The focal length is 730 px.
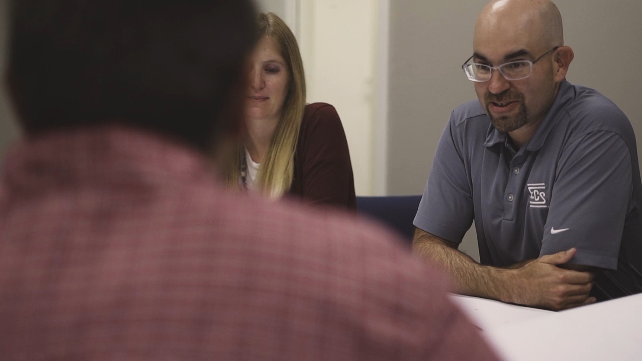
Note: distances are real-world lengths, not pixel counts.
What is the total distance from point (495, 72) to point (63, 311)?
1612 millimetres

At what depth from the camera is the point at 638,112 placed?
2817 mm

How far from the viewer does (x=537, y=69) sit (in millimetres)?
1850

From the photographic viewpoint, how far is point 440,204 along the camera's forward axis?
202cm

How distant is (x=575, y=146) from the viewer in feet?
5.77

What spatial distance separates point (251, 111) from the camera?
215cm

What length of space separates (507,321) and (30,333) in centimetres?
111

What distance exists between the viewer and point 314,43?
3.64 m

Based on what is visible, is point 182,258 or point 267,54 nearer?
point 182,258

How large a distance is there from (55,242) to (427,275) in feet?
0.75

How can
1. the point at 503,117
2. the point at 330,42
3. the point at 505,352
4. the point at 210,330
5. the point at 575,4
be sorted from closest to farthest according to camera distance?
the point at 210,330, the point at 505,352, the point at 503,117, the point at 575,4, the point at 330,42

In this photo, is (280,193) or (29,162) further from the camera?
(280,193)

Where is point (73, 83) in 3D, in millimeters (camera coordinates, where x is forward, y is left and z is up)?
(456, 153, 60)

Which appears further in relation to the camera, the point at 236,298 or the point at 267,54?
the point at 267,54

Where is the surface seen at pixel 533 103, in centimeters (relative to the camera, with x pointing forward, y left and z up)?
(185, -54, 20)

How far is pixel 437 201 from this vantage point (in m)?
2.03

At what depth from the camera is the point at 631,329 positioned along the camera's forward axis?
43.9 inches

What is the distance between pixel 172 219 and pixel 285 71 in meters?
1.79

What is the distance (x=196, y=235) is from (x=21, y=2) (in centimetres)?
19

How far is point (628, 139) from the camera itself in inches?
69.5

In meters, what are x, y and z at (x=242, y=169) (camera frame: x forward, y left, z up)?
(2.19, 0.23, 0.03)

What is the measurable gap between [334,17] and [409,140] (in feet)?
2.42

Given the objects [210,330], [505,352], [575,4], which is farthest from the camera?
[575,4]
